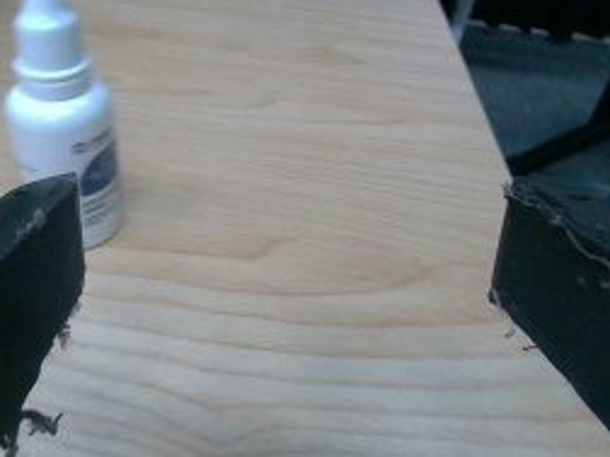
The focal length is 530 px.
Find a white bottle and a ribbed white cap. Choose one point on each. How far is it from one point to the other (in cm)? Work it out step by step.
White bottle: pixel (56, 107), depth ≈ 14.7 cm
Ribbed white cap: pixel (54, 59), depth ≈ 14.2 cm
Offset across the image ≈ 1.3 cm
Depth offset = 14.7 - 14.2 = 0.5 cm
Distance = √(offset across the image² + depth offset²) = √(1.3² + 0.5²) = 1.4 cm
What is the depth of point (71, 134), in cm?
14.9
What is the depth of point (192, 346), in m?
0.148
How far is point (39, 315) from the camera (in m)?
0.080
